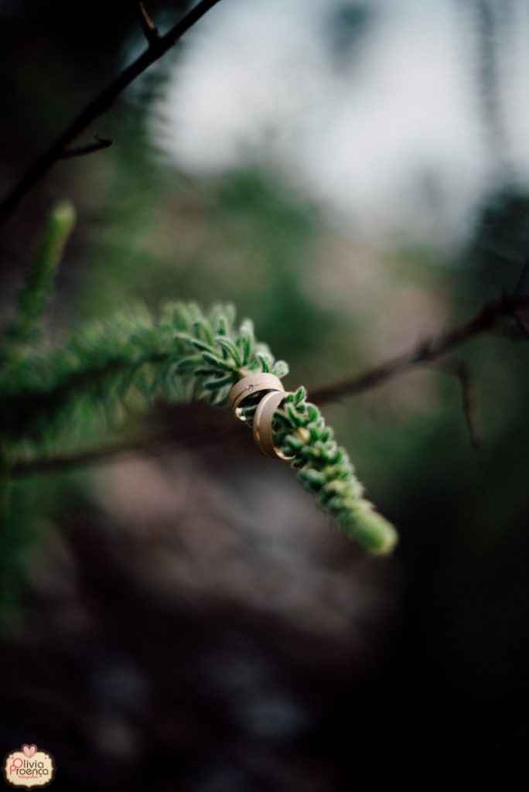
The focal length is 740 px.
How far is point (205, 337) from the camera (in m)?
0.27
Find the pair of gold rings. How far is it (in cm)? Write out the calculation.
Pixel: (262, 409)
Opposite edges: (252, 373), (274, 458)
Size in pixels = sqrt((274 - 252)^2 + (458 - 373)^2) = 88 px
Physical size: about 2.6 cm
Distance from the camera = focal length * physical size / size in pixels = 740 * 2.6 / 88 = 21.9 cm
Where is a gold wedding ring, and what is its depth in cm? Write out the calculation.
Pixel: (267, 423)
Opposite edges: (267, 455), (269, 393)
Size in pixels = sqrt((269 - 267)^2 + (455 - 393)^2) = 62 px
Physical size: about 1.8 cm
Distance from the camera = focal length * physical size / size in pixels = 740 * 1.8 / 62 = 21.5 cm
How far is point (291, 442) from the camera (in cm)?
22.0
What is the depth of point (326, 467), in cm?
22.0
